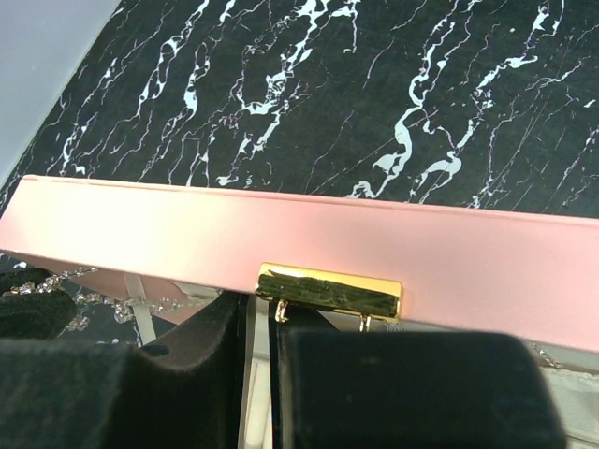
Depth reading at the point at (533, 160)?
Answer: 31.5 cm
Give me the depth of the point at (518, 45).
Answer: 33.8 cm
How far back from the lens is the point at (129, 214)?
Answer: 12.1 cm
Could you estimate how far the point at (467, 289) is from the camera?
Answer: 9.4 cm
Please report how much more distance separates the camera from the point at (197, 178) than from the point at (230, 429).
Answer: 30.9 cm
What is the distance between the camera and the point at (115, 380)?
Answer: 3.6 cm
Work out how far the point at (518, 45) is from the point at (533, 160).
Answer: 10.0 cm
